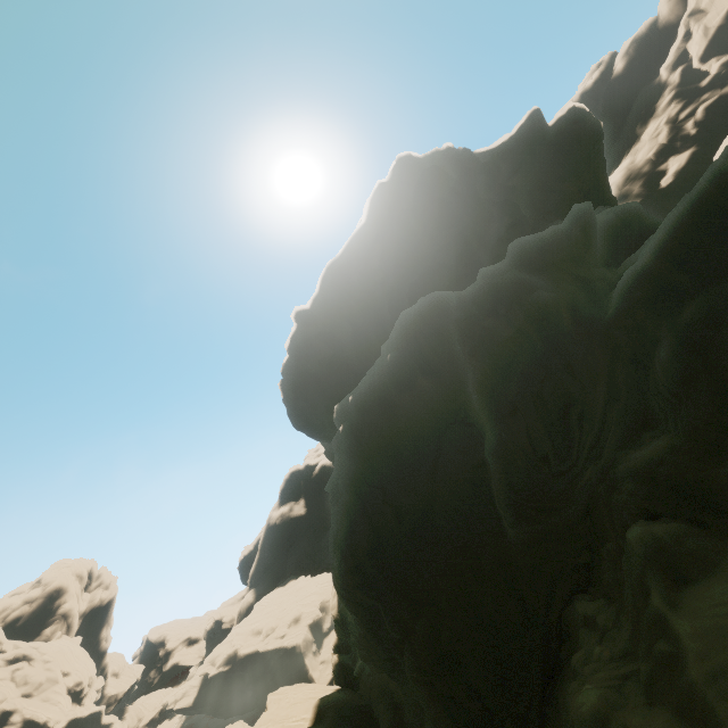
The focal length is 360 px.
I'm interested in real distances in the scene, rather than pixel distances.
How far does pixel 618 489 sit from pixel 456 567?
7184 mm

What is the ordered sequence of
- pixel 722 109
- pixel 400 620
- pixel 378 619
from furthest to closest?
pixel 722 109 → pixel 378 619 → pixel 400 620

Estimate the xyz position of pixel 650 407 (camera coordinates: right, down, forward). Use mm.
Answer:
(12170, 1863, 15484)

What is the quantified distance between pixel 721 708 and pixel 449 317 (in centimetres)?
1437

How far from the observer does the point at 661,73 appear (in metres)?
68.9

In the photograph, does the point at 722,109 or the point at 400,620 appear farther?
the point at 722,109

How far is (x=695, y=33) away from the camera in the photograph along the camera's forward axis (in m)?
61.5

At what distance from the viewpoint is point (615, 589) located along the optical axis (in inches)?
526

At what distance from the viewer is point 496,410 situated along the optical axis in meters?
14.2

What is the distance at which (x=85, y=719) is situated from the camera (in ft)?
184

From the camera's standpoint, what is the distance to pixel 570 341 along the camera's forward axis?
579 inches

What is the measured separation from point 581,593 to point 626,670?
766 cm

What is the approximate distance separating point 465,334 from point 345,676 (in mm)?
40035

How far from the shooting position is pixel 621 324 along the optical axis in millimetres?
15133

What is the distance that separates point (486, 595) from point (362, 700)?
18.2 meters

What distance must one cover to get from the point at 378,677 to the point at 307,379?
29.2m

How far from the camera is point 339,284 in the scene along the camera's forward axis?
127ft

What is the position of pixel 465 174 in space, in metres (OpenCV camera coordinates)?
(10.41, -19.37, 37.22)

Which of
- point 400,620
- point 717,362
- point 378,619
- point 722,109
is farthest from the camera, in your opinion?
point 722,109

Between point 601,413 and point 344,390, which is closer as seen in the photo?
point 601,413

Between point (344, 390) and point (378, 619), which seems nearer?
point (378, 619)

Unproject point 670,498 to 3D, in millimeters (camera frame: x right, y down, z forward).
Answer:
(9929, 4366, 11789)

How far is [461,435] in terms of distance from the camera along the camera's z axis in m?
17.1
